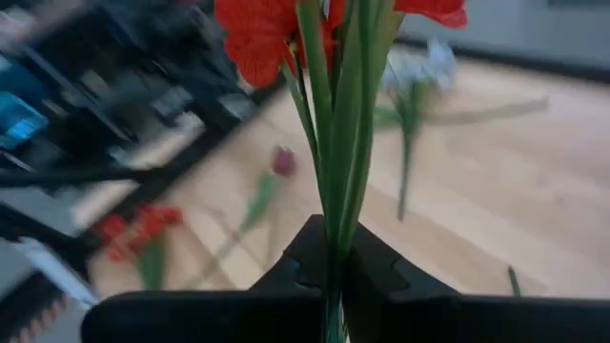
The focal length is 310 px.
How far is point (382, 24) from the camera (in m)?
0.075
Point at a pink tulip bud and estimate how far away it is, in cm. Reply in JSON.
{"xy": [284, 163], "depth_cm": 51.5}
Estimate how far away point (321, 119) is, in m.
0.083
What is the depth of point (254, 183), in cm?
54.5
